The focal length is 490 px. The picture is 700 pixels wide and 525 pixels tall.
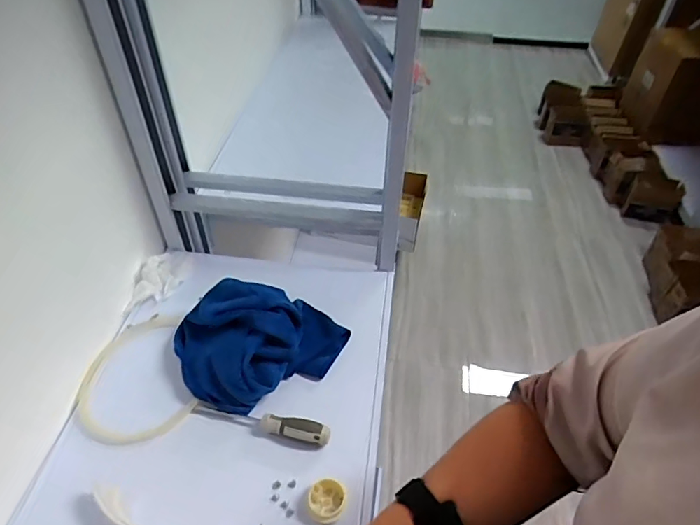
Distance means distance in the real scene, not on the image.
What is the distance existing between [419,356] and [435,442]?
42.5 centimetres

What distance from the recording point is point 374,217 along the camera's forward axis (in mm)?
817

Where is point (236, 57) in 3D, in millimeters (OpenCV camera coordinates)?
(-200, -360, 859)

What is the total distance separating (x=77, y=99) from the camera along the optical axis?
0.622 meters

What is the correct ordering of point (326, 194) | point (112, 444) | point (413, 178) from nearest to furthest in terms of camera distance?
1. point (112, 444)
2. point (326, 194)
3. point (413, 178)

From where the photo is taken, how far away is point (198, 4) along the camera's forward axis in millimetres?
786

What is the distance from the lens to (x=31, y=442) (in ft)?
2.168

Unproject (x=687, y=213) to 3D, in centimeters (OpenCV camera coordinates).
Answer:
(157.4, -22.7, 228.3)

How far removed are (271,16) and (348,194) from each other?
0.295 meters

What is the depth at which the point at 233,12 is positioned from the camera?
2.512 feet

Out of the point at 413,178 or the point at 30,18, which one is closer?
the point at 30,18

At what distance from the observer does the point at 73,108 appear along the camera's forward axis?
62.1cm

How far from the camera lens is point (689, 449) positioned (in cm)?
25.6

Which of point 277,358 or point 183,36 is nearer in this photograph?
point 277,358

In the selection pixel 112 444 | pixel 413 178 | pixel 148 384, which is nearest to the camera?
pixel 112 444

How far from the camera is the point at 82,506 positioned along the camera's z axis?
22.05 inches

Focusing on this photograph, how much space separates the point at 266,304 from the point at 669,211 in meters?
2.371

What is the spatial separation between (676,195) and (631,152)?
0.304 meters

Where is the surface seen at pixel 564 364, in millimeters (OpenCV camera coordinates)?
(185, 88, 422)

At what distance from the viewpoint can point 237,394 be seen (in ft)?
2.088

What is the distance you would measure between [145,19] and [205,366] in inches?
19.01

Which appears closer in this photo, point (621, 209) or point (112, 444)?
point (112, 444)

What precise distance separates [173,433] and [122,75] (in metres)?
0.485
